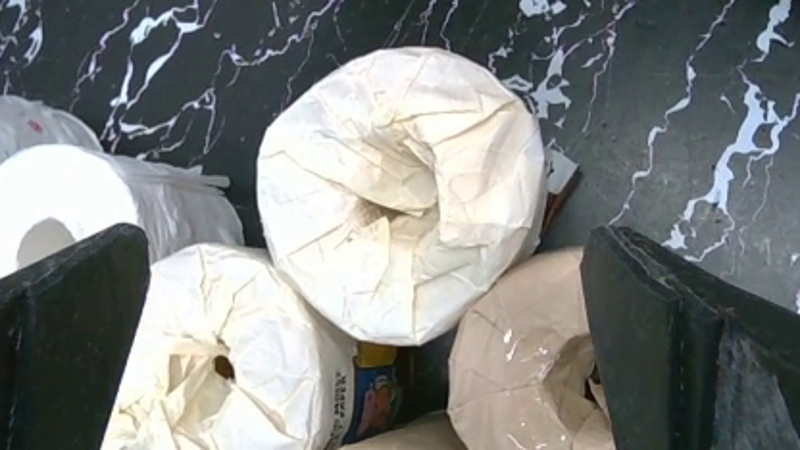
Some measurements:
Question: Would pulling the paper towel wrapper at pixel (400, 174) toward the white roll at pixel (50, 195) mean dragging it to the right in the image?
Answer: no

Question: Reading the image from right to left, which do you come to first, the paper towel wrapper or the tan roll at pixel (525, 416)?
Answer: the tan roll

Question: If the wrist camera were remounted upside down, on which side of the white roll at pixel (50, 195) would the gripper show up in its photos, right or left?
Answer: left

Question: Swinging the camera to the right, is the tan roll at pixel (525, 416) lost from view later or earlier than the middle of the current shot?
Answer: later

